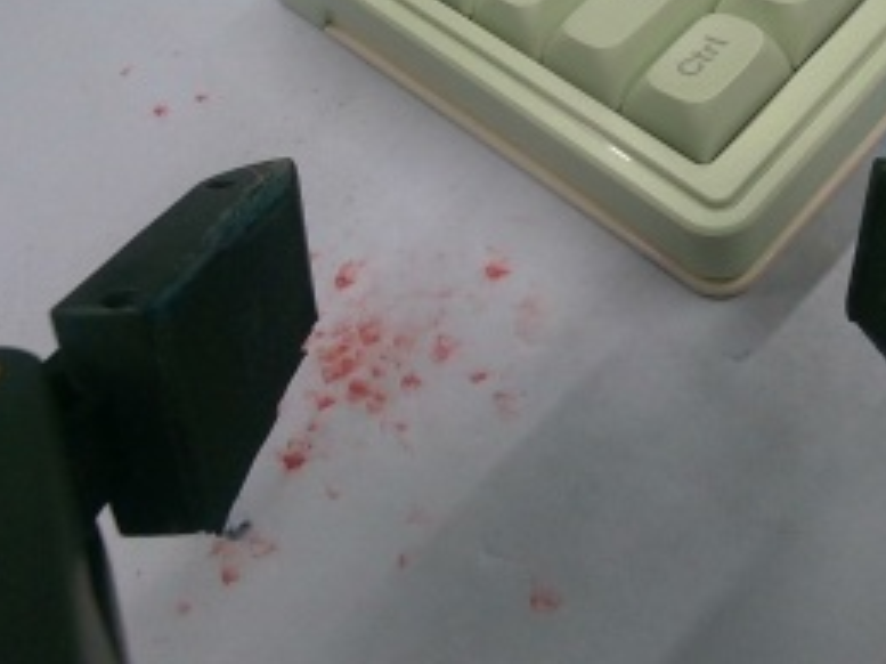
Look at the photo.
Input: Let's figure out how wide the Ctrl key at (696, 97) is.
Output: Somewhere near 0.9 in.
